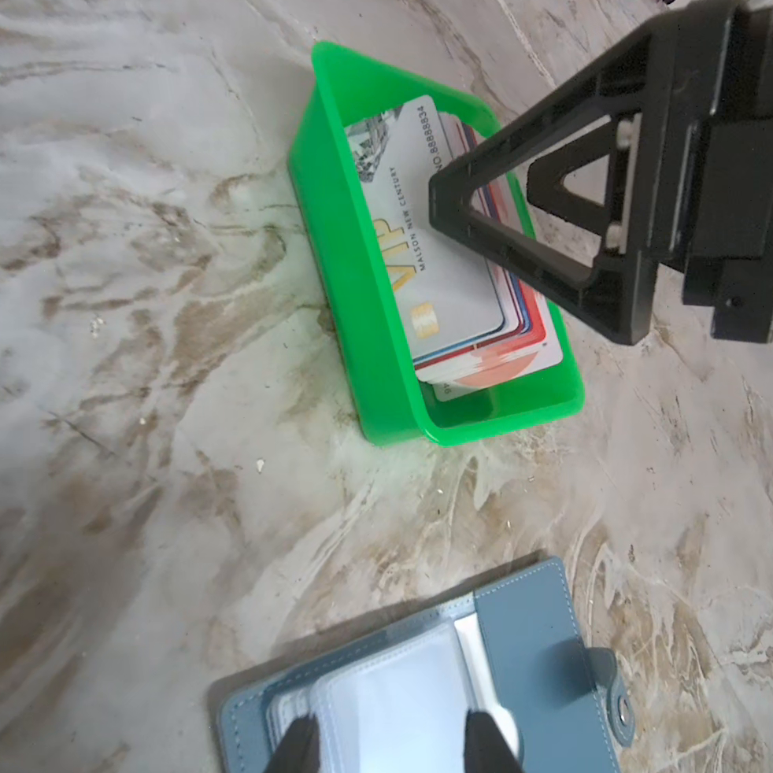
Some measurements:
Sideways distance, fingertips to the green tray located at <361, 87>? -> left 1.1cm
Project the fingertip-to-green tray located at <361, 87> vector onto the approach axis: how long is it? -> 16.2cm
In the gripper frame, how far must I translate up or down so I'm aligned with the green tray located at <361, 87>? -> up 10.9cm
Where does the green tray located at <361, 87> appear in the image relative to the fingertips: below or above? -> above
